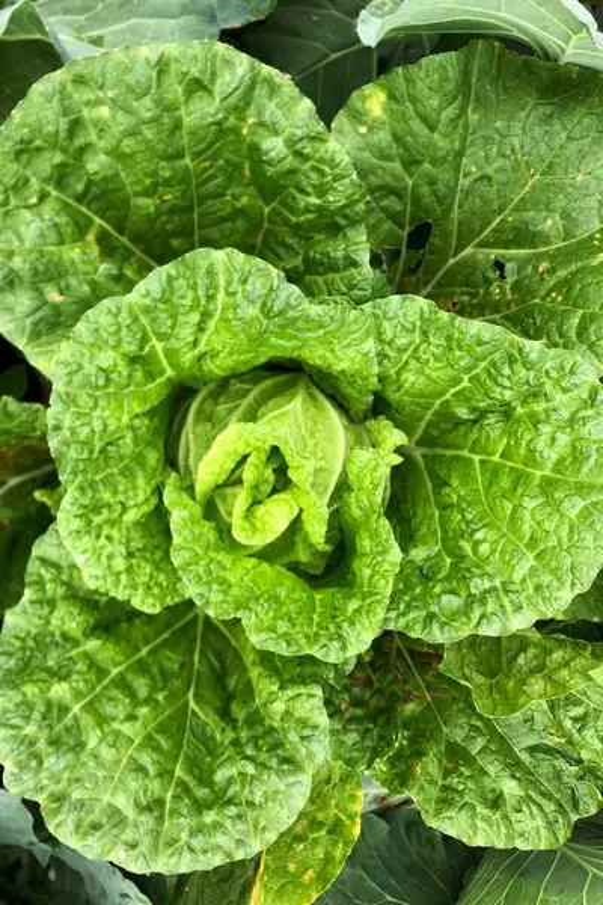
Prompt: Where along the depth axis is the green leafy vegetable near <225, 426>, counting from the camera? Answer in a sentence.
Response: As far as I can tell, the green leafy vegetable near <225, 426> is 93.1 cm from the camera.

